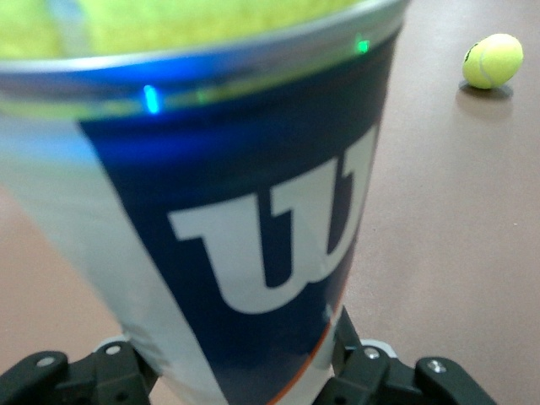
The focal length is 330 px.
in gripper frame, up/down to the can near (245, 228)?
0.07 metres up

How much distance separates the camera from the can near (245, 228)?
0.06 metres

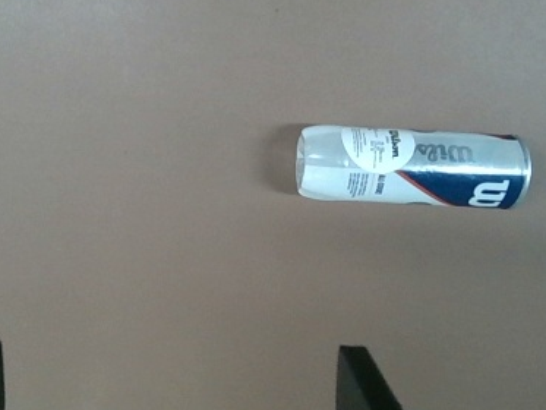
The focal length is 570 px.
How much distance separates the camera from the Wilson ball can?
0.53 metres

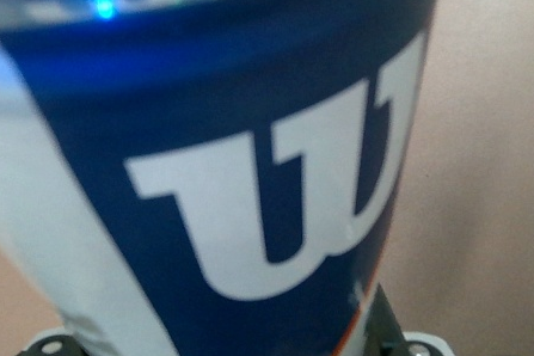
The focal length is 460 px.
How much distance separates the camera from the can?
0.06 metres

